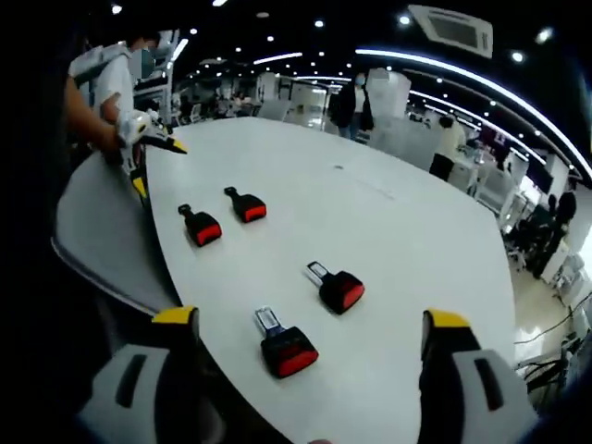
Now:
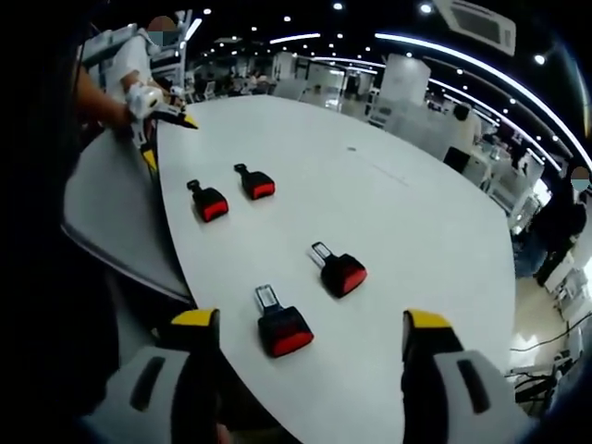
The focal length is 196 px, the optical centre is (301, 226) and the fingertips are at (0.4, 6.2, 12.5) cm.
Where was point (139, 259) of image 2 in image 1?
[131, 282]
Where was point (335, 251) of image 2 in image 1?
[331, 269]
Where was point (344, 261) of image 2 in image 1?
[341, 278]
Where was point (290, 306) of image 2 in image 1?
[292, 327]
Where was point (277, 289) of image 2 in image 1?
[276, 311]
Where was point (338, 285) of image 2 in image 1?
[337, 302]
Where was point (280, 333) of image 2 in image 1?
[284, 354]
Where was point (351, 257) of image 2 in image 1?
[348, 274]
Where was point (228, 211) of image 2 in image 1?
[221, 235]
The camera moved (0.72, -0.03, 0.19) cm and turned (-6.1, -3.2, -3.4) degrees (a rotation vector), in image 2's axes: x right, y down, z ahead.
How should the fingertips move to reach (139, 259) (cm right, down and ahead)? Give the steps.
In image 1: (131, 282)
Lens distortion: too large to triangulate
Depth ≈ 16.4 cm
Right of the camera ≈ -18.5 cm
Down from the camera ≈ 3.7 cm
Offset = (right, down, depth) − fingertips = (-18.5, 3.7, 16.4) − (0.4, 6.2, 12.5) = (-18.9, -2.5, 3.9) cm
Would the fingertips close on that exact spot? no
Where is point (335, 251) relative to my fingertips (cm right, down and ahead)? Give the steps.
In image 1: (331, 269)
Lens distortion: small
Corrected for the turn = (331, 269) rotated by (6.1, 3.2, 3.4) degrees = (340, 250)
Shift in x = 340 − 335 = 5 px, too small to triangulate
Depth ≈ 30.7 cm
Right of the camera = (x − centre x) × depth ÷ focal length = (335 − 301) × 30.7 ÷ 196 = 5.3 cm
Down from the camera = (y − centre y) × depth ÷ focal length = (251 − 226) × 30.7 ÷ 196 = 3.9 cm
Offset = (right, down, depth) − fingertips = (5.3, 3.9, 30.7) − (0.4, 6.2, 12.5) = (4.9, -2.3, 18.2) cm
Would the fingertips close on that exact spot? no
